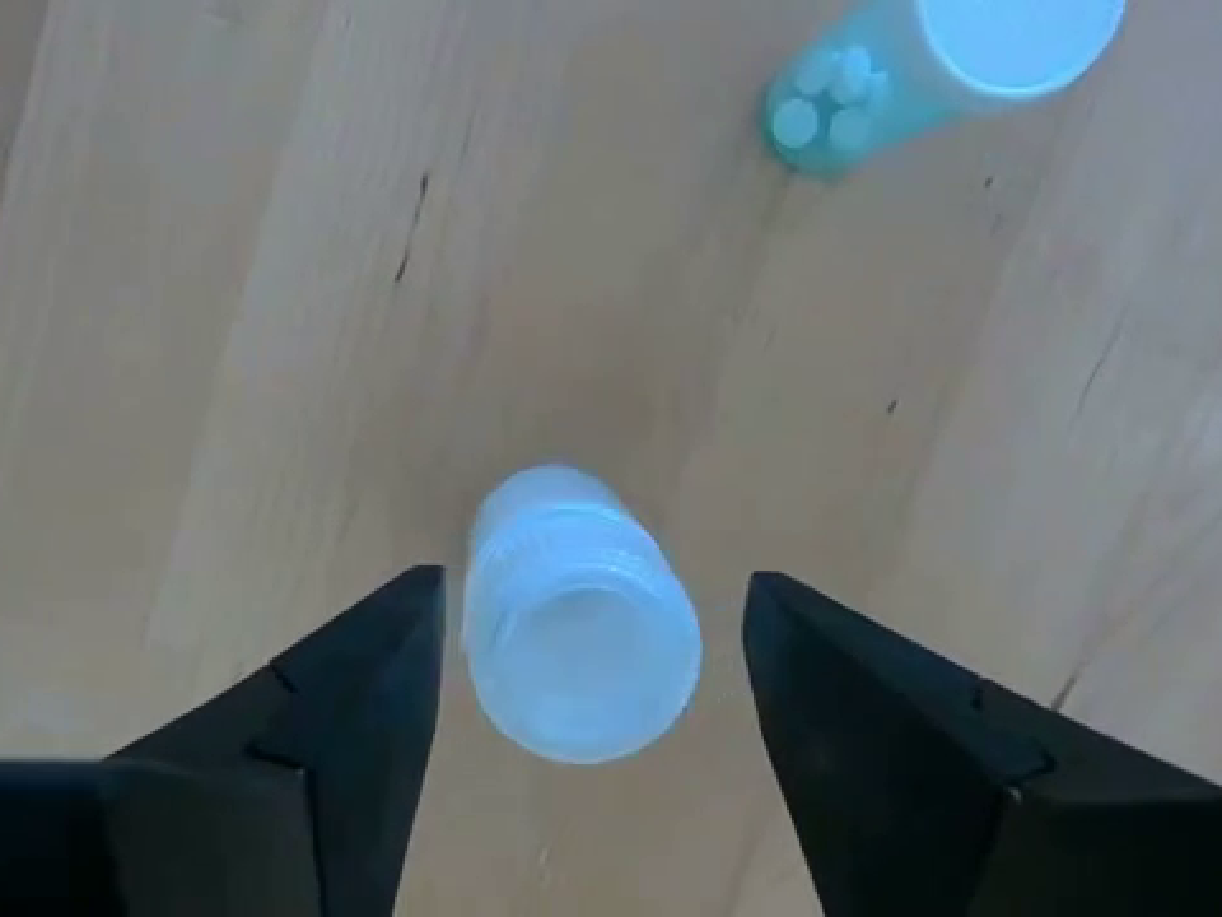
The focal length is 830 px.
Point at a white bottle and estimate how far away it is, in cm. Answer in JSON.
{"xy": [581, 645], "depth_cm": 10.7}
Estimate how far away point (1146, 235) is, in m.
0.165
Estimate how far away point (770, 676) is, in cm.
9.5
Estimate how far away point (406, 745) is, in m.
0.079
